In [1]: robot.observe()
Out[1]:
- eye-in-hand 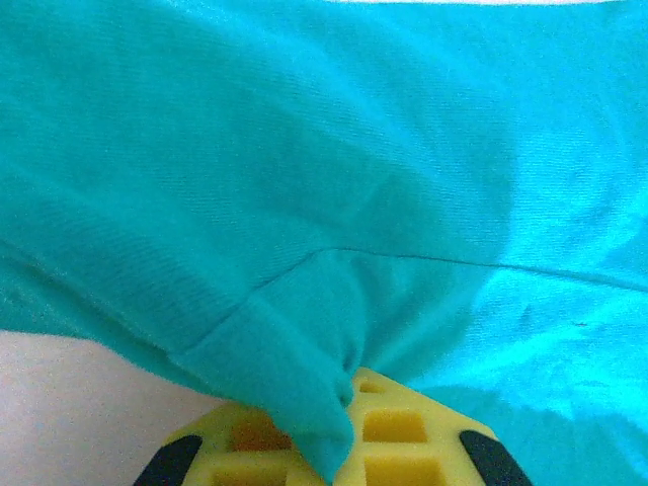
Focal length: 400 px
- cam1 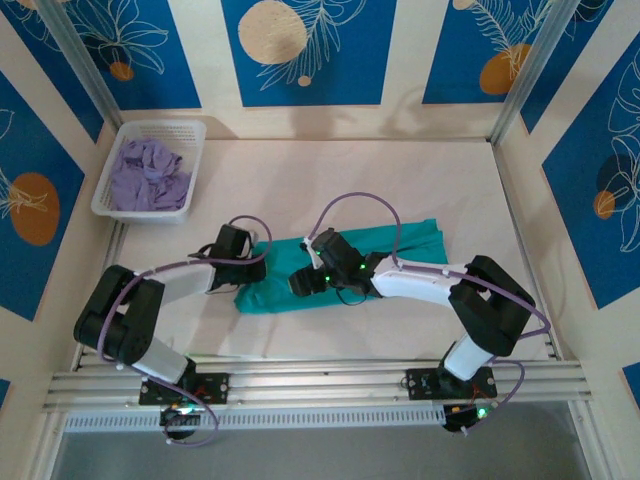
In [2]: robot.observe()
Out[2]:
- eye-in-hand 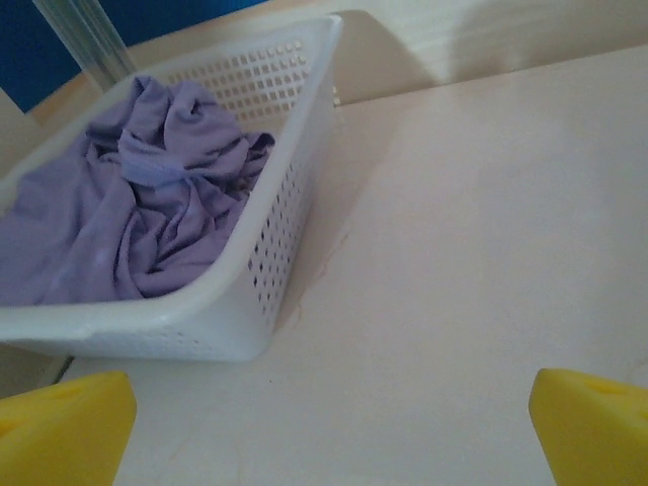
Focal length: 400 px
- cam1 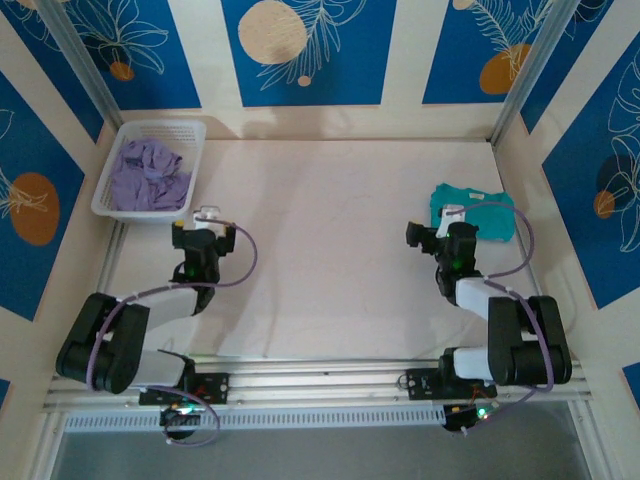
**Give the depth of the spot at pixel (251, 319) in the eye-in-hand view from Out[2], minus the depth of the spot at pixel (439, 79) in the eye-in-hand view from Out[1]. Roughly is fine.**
13 centimeters.

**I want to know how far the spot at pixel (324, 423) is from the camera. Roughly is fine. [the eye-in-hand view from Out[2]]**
About 21 centimeters.

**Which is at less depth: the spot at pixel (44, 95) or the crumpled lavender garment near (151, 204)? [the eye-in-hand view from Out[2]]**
The crumpled lavender garment near (151, 204).

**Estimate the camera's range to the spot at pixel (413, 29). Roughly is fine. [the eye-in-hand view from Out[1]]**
About 9 centimeters.

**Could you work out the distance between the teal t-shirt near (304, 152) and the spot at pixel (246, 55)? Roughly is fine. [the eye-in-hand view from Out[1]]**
About 2 centimeters.

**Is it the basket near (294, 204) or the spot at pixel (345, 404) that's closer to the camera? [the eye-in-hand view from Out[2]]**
The spot at pixel (345, 404).

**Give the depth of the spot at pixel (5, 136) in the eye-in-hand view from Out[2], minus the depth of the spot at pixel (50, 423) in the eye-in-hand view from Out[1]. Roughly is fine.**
28 centimeters.

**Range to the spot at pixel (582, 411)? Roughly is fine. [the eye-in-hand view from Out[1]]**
About 10 centimeters.

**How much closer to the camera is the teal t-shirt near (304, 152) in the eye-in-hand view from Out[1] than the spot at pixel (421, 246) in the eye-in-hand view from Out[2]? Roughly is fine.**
20 centimeters.

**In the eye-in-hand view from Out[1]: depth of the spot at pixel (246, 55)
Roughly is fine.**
About 8 centimeters.

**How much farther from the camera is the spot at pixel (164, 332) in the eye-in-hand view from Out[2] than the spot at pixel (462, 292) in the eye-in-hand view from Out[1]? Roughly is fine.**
11 centimeters.

